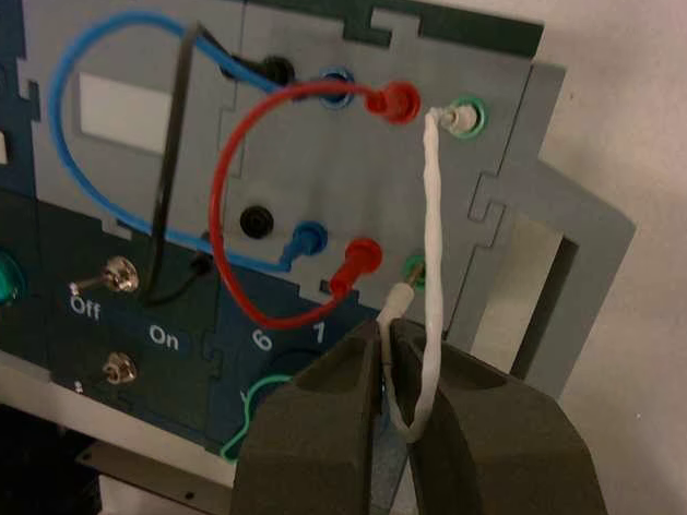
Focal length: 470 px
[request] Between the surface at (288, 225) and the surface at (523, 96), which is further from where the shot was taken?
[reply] the surface at (288, 225)
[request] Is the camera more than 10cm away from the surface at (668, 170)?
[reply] yes
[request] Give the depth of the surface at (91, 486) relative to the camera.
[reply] 56.6cm
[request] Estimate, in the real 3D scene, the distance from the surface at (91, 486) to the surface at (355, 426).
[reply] 63.0cm
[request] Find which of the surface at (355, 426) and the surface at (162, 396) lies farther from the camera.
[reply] the surface at (162, 396)
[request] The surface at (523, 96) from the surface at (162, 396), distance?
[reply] 21.7cm
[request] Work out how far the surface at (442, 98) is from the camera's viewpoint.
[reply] 15.2cm
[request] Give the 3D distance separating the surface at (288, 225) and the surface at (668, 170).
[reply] 17.9cm
